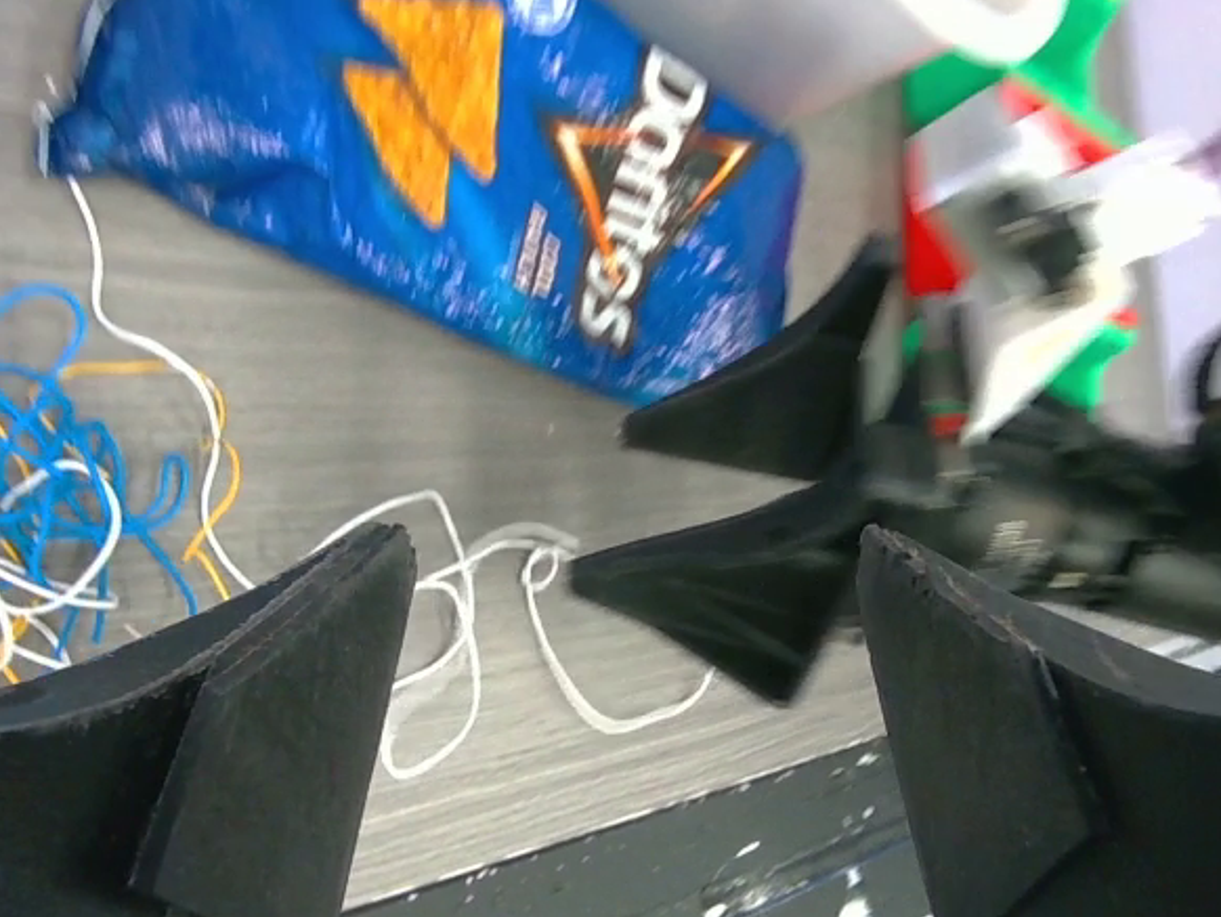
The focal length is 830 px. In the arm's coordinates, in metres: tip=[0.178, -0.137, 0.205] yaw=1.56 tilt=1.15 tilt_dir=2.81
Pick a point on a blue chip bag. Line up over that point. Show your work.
Blue chip bag: at (429, 120)
Spot straight below the gripper: (337, 573)
Gap right in the picture ≈ 0.014 m
Gap up in the picture ≈ 0.171 m
Picture right, in the arm's axes = (cos(yaw), sin(yaw)) = (cos(1.56), sin(1.56)) = (0.011, 1.000)
Picture up, in the arm's axes = (-sin(yaw), cos(yaw)) = (-1.000, 0.011)
Move = gap right · picture right + gap up · picture up = 0.014 · (0.011, 1.000) + 0.171 · (-1.000, 0.011) = (-0.171, 0.016) m
New position = tip + move = (0.178, -0.137) + (-0.171, 0.016) = (0.007, -0.121) m
Distance to move = √((-0.171)² + 0.016²) = 0.172 m
Lined up already (within 0.02 m)? 0.172 ≥ 0.02, so no
